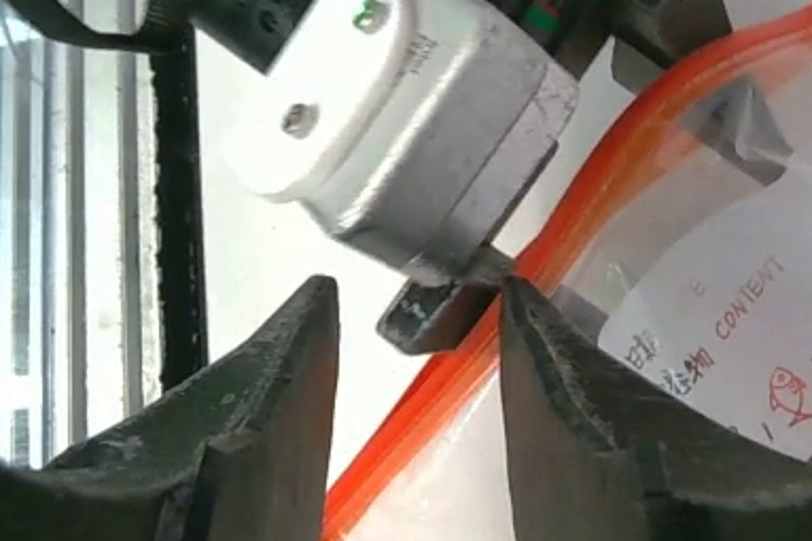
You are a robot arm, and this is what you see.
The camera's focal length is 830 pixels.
Query: For alignment with the strip located at (590,221), what lateral step should the arm take?
a: 4.0 cm to the right
b: 4.0 cm to the left
Result: a
Query: After going 2 cm forward, am I still short of the strip located at (590,221)?
a: Yes
b: No
Result: a
